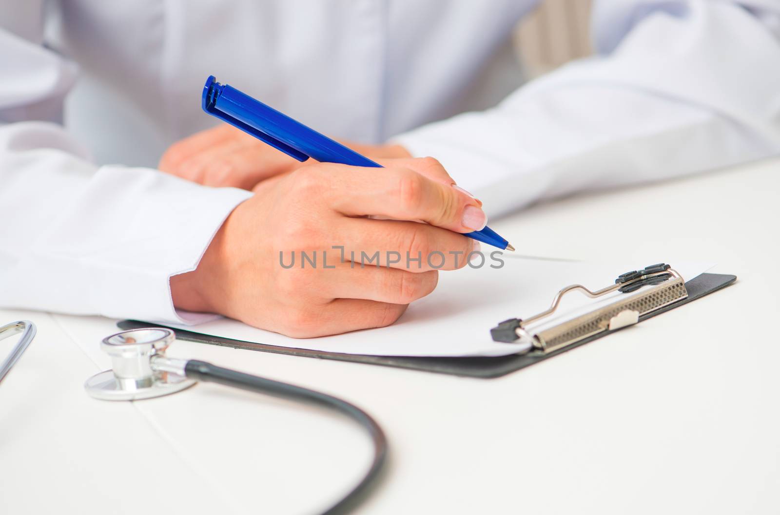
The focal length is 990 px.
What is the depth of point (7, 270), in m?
0.504
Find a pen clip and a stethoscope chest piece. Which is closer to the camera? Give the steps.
Pen clip: pixel (257, 133), depth ~ 43.0 cm
Stethoscope chest piece: pixel (136, 367), depth ~ 38.8 cm
Compare the depths: 38.8 < 43.0
Answer: stethoscope chest piece
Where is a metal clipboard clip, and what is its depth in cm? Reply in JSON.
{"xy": [600, 315], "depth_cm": 41.2}
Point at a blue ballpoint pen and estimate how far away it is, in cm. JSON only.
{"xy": [294, 136], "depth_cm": 42.6}
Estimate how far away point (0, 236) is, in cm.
51.0
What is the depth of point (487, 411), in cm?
35.8
